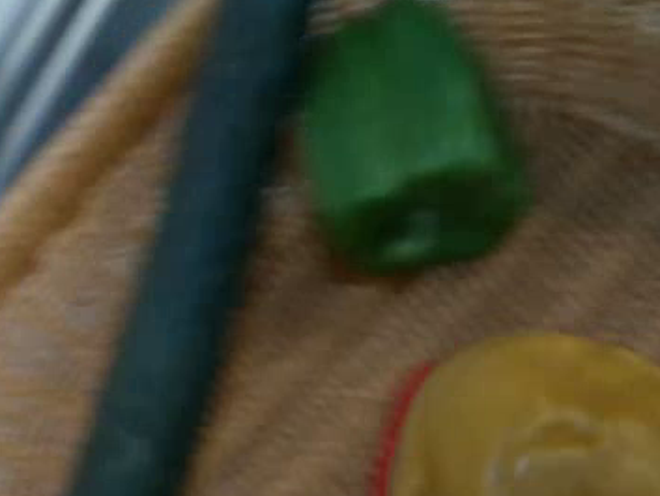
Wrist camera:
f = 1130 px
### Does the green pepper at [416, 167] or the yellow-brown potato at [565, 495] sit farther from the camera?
The green pepper.

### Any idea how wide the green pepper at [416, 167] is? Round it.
About 7 cm.

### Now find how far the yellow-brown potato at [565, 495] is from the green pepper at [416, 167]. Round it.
About 23 cm.

